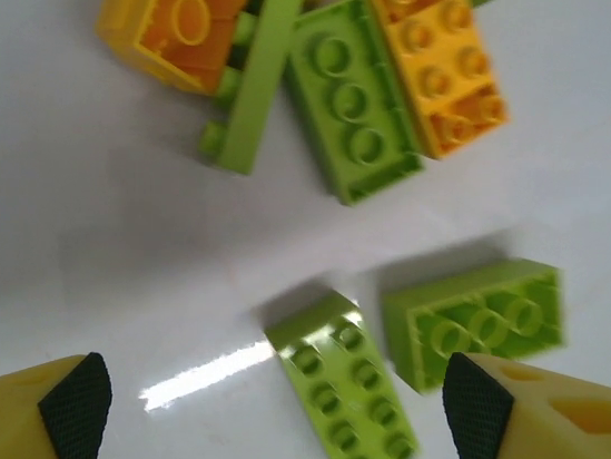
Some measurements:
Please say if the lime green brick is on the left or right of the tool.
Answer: right
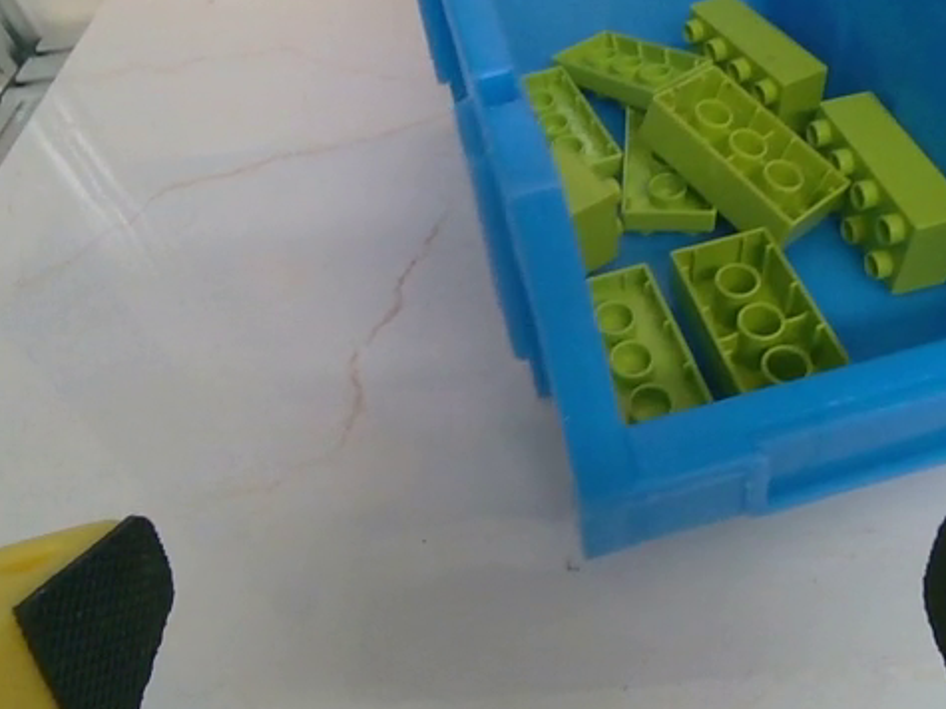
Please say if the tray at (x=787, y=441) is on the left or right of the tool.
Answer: right
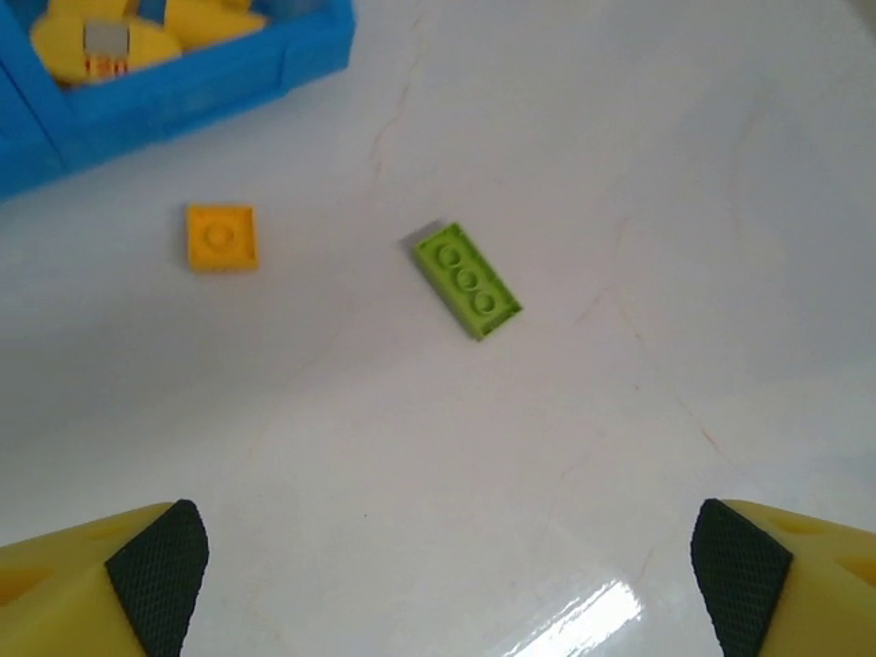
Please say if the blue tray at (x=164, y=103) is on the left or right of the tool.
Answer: left
